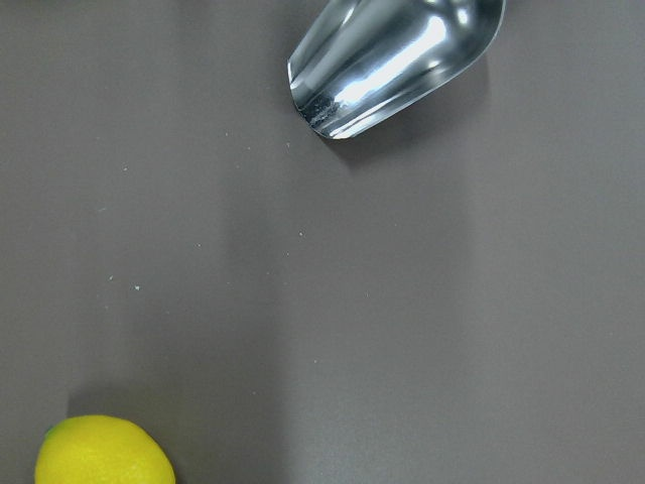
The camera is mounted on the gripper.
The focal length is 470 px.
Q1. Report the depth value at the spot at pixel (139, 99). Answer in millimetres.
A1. It's 328 mm away.

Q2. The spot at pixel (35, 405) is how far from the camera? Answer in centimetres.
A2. Looks like 31.8 cm.

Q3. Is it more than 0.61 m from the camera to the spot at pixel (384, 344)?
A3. No

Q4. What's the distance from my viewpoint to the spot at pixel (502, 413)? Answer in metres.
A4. About 0.307 m from the camera.

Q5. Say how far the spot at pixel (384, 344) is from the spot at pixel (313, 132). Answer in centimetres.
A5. Roughly 15.2 cm.

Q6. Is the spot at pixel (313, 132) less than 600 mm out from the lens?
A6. Yes

